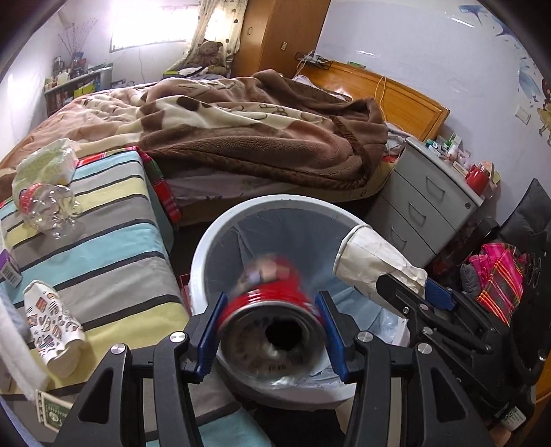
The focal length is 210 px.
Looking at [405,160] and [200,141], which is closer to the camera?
[200,141]

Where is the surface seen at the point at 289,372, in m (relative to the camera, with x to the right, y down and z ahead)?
(0.008, 0.066, 0.092)

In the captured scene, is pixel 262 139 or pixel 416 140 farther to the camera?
pixel 416 140

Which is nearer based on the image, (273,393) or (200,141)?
(273,393)

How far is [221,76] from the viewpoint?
168.0 cm

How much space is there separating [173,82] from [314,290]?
867 millimetres

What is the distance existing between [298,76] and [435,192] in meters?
1.409

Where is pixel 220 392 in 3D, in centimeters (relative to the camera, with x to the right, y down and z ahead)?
(-3.8, 11.0, 12.1)

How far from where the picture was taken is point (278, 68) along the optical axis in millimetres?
1436

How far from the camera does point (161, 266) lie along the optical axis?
0.178 meters

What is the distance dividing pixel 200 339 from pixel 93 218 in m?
0.230

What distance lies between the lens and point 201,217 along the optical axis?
50.6 cm

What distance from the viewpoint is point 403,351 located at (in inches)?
2.63

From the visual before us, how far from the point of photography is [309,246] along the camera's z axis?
0.307 m

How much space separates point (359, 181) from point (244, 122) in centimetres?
40.4

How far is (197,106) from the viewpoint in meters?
0.533

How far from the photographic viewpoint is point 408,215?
749 millimetres
